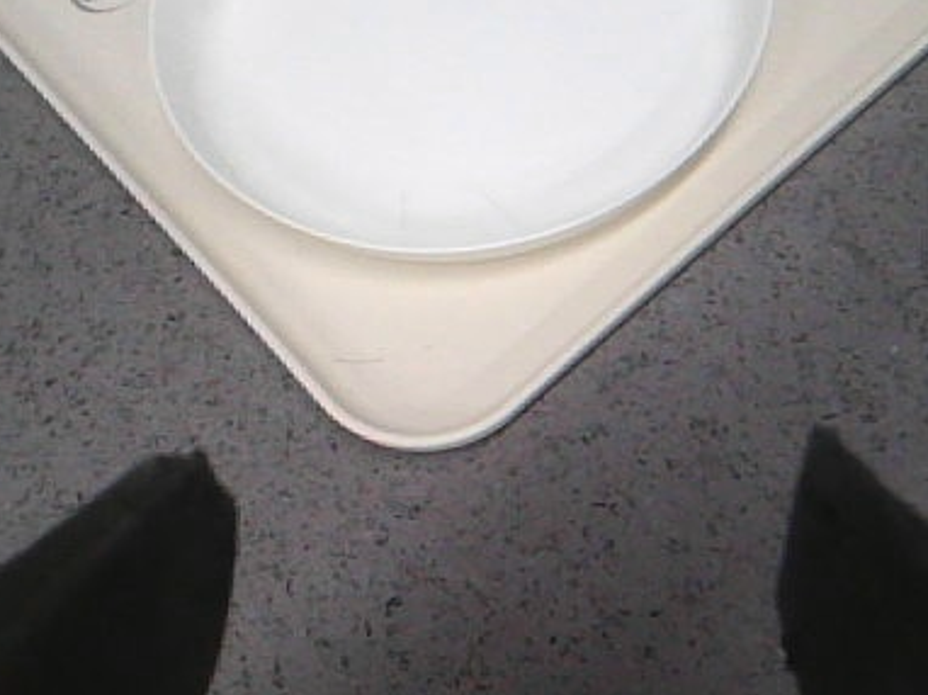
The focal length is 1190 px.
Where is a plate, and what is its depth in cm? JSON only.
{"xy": [465, 8], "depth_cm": 37.0}
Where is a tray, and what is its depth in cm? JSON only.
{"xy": [421, 356], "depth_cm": 31.6}
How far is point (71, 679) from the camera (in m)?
0.084
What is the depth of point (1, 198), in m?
0.357
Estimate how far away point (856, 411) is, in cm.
29.8
